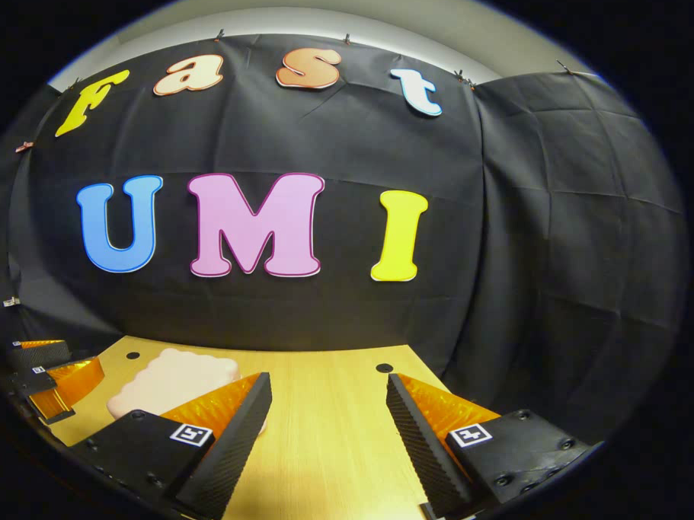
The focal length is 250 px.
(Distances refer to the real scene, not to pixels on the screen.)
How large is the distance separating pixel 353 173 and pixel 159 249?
23.27 inches

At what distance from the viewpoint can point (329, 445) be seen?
368mm

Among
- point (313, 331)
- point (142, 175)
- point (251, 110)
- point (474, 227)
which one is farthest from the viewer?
point (474, 227)

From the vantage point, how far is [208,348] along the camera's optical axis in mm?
690

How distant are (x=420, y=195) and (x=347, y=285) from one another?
0.401 meters

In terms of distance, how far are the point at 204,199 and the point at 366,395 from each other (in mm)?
726

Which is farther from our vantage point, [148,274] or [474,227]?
[474,227]

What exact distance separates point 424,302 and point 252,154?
77.0 cm

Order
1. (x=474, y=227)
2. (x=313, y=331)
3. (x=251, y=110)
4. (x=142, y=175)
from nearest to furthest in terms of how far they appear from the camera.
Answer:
(x=142, y=175) → (x=251, y=110) → (x=313, y=331) → (x=474, y=227)

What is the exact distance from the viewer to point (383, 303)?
2.575ft

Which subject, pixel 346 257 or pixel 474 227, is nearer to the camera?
pixel 346 257

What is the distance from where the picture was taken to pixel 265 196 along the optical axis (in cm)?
58.7

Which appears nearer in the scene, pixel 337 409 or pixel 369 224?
pixel 337 409

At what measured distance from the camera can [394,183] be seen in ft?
2.304

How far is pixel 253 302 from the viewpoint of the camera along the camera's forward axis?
65.3cm

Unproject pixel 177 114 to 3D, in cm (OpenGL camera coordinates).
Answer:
(-45.0, 47.4, -43.1)

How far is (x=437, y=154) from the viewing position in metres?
0.734

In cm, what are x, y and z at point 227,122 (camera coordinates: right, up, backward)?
(-30.7, 43.1, -50.0)

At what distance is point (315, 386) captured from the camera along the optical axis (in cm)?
59.4

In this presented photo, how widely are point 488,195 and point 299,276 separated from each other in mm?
794

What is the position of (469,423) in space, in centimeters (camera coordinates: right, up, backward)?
(5.7, -7.9, -7.3)

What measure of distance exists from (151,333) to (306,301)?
0.560m

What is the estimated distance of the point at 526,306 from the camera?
26.68 inches
